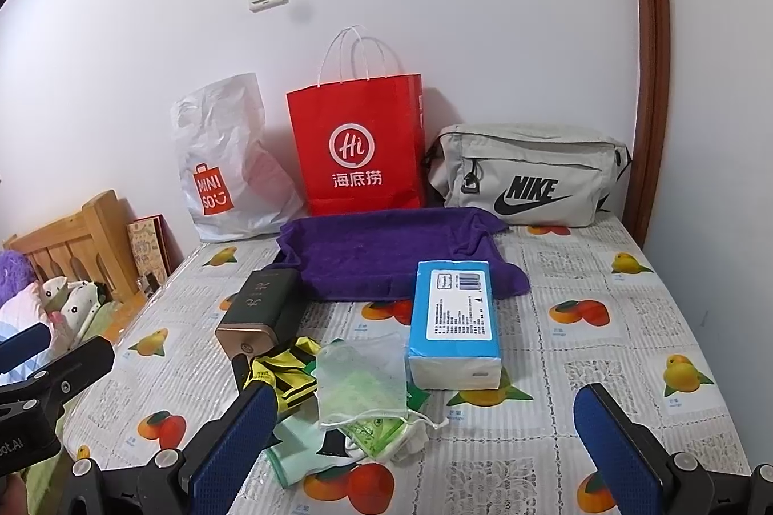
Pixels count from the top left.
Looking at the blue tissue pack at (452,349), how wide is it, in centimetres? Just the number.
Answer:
8.6
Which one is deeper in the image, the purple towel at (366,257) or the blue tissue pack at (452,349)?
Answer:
purple towel
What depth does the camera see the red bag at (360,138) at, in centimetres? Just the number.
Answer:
58.1
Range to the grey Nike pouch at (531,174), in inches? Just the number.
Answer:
22.9
